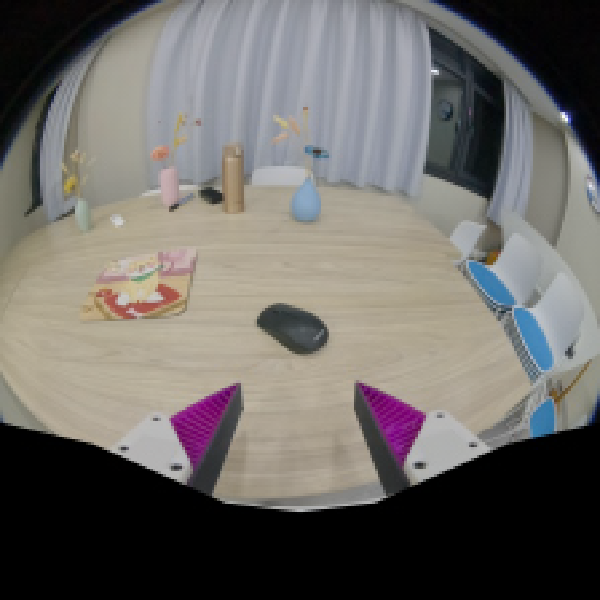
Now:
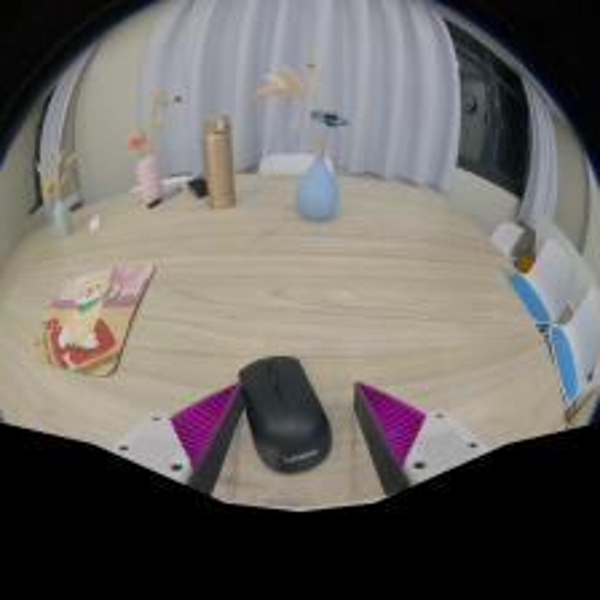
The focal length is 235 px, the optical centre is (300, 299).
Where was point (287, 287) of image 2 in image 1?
[292, 262]
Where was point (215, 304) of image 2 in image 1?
[249, 270]
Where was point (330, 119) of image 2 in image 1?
[317, 152]
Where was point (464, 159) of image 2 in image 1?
[433, 166]
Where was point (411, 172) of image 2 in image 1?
[381, 180]
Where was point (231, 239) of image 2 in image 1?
[249, 234]
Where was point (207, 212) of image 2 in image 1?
[223, 215]
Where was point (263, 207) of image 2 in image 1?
[266, 213]
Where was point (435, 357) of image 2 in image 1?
[384, 298]
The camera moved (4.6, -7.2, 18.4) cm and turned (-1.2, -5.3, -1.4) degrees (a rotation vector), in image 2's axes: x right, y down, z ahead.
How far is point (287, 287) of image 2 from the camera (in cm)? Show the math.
Same point in image 1: (292, 262)
Lens distortion: small
With the camera's turn undone = (292, 262) rotated by (1.2, 5.3, 1.4) degrees = (315, 257)
Disparity in y = 257 - 287 = -30 px
Pixels from centre = 257 - 299 = -42 px
Depth = (focal length × move down - pixels from centre × move ahead) / disparity = (235 × (-7.2) - (-42) × 18.4) / (-30) = (-1692 - (-772.8)) / (-30) = -919.2 / (-30) = 30.6 cm
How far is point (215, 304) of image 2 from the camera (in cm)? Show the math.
Same point in image 1: (249, 270)
Lens distortion: small
With the camera's turn undone = (249, 270) rotated by (1.2, 5.3, 1.4) degrees = (272, 265)
Disparity in x = 272 - 215 = 57 px
Pixels from centre = 272 - 300 = -28 px
Depth = (focal length × move right - pixels from centre × move ahead) / disparity = (235 × 4.6 - (-28) × 18.4) / 57 = (1081 - (-515.2)) / 57 = 1596.2 / 57 = 28.0 cm
